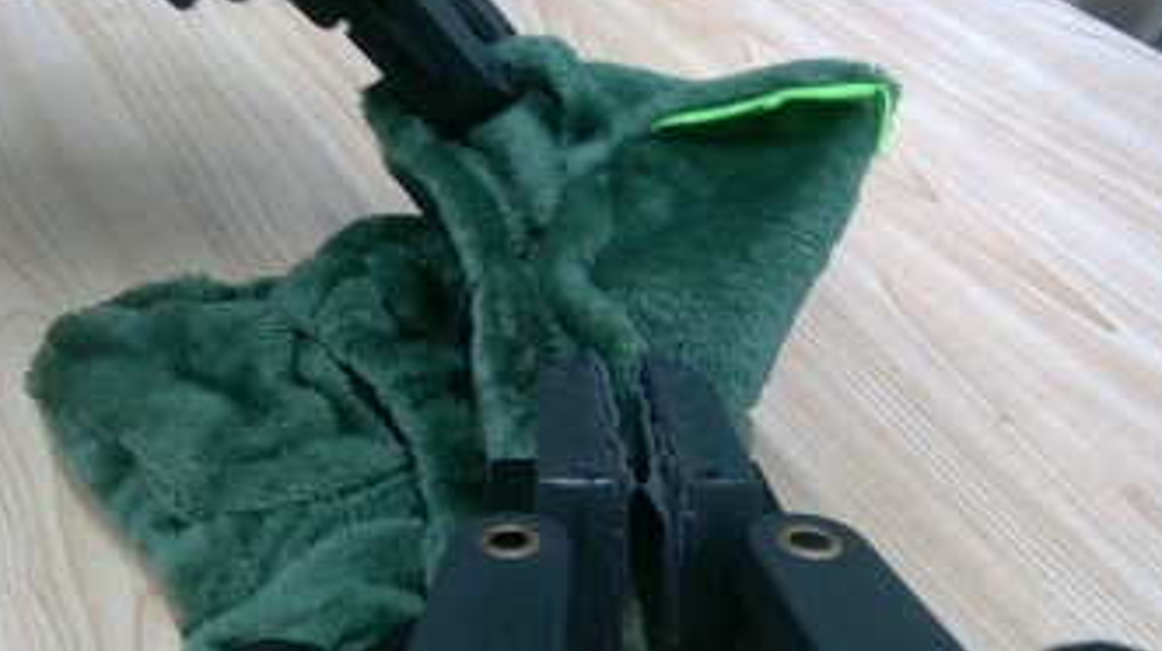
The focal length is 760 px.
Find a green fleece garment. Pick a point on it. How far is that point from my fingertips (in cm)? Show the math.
Where the fingertips would meet: pixel (612, 414), depth ≈ 11.2 cm
Green fleece garment: pixel (281, 414), depth ≈ 17.3 cm
Ahead = object depth − fingertip depth = 17.3 − 11.2 = 6.1 cm
Right of the fingertips ≈ -7.0 cm
Down from the fingertips ≈ 0.4 cm
Straight-line distance = √(ahead² + right² + down²) = √(6.1² + (-7.0)² + 0.4²) = 9.3 cm
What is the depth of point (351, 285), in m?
0.194
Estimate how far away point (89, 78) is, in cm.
28.0
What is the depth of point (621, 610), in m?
0.084
